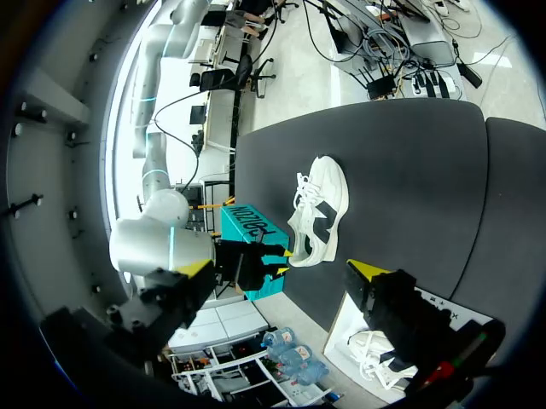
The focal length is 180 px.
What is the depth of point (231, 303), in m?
3.156
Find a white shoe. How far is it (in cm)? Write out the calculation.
Position in the image: (320, 214)
Endpoints: (307, 266), (329, 156)
Span in the image = sqrt((329 - 307)^2 + (266 - 156)^2) = 112 px
Real span: about 27.9 cm
Depth = focal length * real span / span in the image = 180 * 27.9 / 112 = 44.8 cm
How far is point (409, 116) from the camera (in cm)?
25.7
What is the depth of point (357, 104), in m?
0.362
